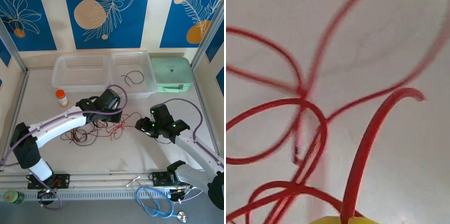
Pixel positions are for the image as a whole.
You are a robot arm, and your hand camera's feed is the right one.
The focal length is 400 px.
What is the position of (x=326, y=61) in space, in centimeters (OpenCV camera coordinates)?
(-0.7, -3.3, 26.3)

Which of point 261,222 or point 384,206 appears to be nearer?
point 261,222

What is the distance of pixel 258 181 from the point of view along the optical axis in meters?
0.248

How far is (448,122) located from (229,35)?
0.538ft

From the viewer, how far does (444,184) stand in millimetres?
292

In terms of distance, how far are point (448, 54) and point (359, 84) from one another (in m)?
0.075

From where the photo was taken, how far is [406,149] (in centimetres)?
28.2

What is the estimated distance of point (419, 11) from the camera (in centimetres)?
28.6

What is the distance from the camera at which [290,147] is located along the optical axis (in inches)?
10.02

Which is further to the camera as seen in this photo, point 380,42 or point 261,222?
point 380,42

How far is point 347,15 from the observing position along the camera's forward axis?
0.268m

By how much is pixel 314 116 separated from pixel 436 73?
96 millimetres

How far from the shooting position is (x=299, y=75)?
10.11 inches

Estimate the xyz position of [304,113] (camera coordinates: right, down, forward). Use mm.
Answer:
(-22, 0, 258)

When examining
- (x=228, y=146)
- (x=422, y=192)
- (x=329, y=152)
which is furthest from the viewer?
(x=422, y=192)

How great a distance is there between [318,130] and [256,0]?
0.091 m

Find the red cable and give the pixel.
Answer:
(364, 152)

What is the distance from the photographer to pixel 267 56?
250 millimetres
